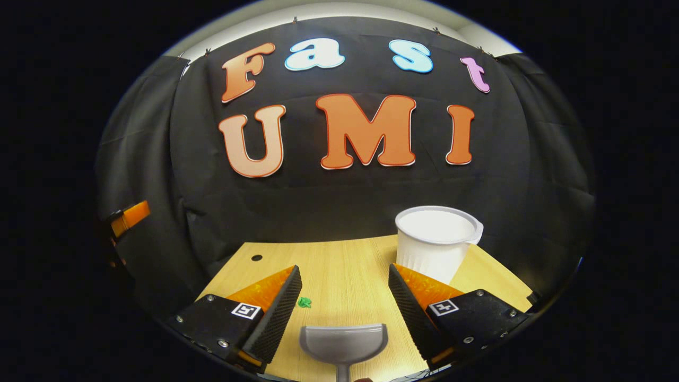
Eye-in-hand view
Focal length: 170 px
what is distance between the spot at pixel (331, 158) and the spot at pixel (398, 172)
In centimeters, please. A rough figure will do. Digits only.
26
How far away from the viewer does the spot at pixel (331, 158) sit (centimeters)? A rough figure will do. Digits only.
61
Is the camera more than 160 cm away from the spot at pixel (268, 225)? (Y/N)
N.
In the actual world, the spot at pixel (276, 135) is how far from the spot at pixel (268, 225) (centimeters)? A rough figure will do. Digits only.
43
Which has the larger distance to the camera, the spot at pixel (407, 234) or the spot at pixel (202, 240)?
spot at pixel (202, 240)
